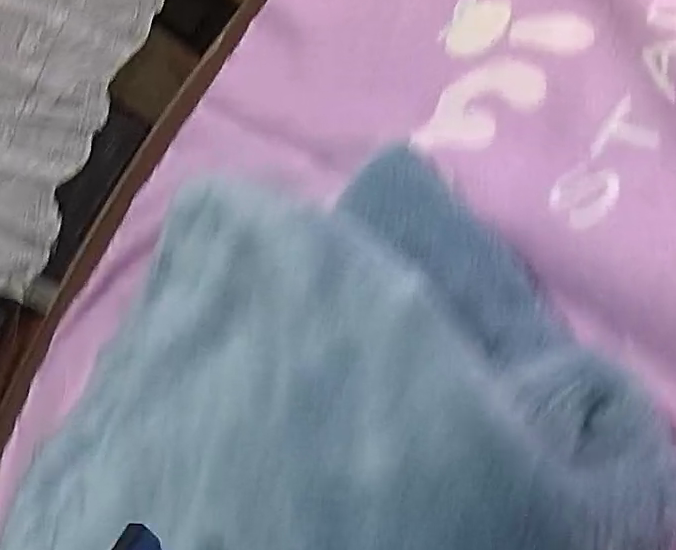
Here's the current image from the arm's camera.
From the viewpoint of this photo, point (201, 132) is 17 in away.
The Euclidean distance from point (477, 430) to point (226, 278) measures 4 in.
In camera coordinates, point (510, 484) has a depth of 3 in.
